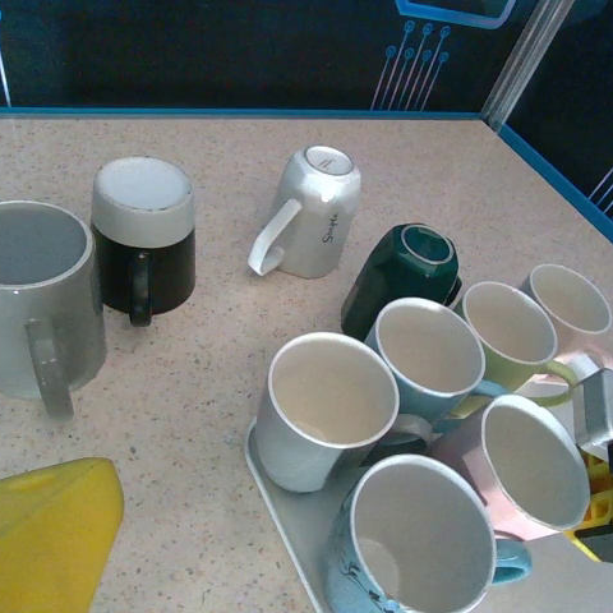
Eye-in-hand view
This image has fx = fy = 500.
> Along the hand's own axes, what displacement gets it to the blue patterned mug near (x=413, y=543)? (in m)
0.030 m right / 0.199 m down / 0.140 m forward
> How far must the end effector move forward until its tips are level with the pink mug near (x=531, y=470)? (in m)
0.174 m
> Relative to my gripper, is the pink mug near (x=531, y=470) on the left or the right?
right
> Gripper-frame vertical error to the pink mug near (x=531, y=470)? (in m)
0.170 m down
